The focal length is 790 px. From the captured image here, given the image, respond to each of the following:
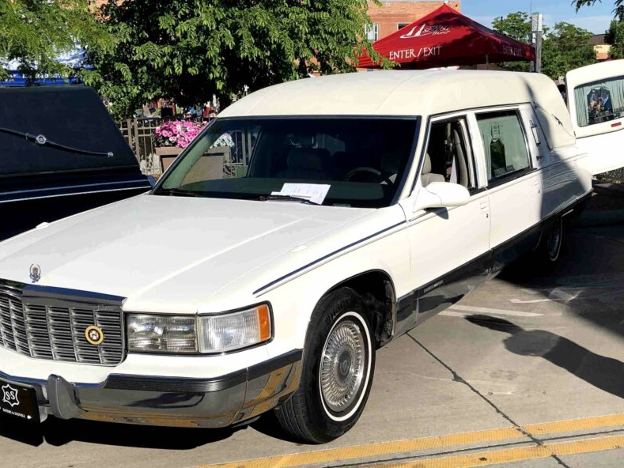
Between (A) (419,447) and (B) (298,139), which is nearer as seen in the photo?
(A) (419,447)

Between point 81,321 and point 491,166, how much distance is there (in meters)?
3.39

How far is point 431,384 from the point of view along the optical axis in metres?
5.06

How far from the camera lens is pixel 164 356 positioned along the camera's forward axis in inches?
139

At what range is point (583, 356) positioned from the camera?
5.49m

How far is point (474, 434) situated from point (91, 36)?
7.64 metres

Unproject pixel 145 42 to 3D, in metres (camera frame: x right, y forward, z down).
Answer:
(-2.86, 13.58, -3.30)

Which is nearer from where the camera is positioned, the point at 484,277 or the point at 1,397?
the point at 1,397

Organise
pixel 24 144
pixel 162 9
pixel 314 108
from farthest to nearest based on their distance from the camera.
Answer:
pixel 162 9 > pixel 24 144 > pixel 314 108

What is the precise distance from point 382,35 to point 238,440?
54640 millimetres

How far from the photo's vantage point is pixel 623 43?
3639 cm

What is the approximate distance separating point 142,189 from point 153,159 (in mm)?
6228

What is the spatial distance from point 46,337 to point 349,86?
9.18ft

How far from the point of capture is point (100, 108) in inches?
289

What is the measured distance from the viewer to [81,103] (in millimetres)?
7239

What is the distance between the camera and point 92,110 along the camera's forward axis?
727 centimetres

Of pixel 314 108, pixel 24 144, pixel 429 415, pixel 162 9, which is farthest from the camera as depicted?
pixel 162 9

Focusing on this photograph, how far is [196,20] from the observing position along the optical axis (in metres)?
12.5

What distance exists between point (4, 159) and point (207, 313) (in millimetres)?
3948

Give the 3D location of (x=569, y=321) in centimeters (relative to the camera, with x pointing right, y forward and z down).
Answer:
(208, 633, 70)

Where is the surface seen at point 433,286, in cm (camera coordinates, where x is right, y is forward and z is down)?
(77, 502, 34)

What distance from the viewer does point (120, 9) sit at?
45.5ft

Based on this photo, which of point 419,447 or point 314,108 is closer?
point 419,447
